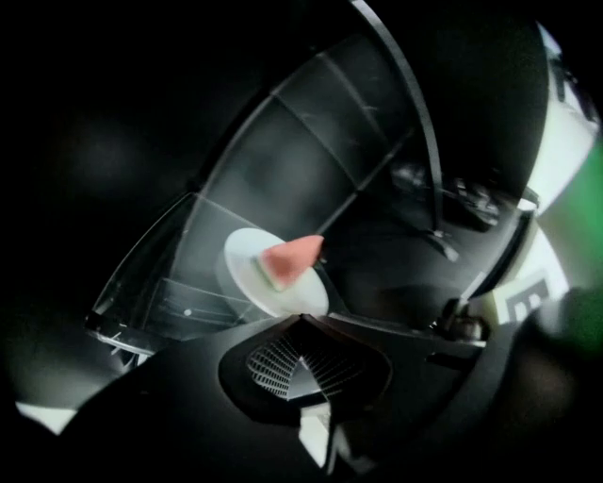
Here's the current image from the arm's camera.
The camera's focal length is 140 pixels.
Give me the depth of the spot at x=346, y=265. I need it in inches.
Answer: 12.2 inches
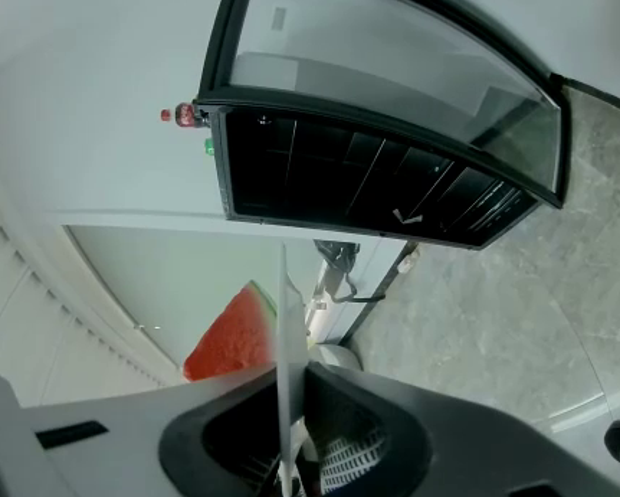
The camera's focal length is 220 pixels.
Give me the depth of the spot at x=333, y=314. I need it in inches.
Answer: 71.9 inches
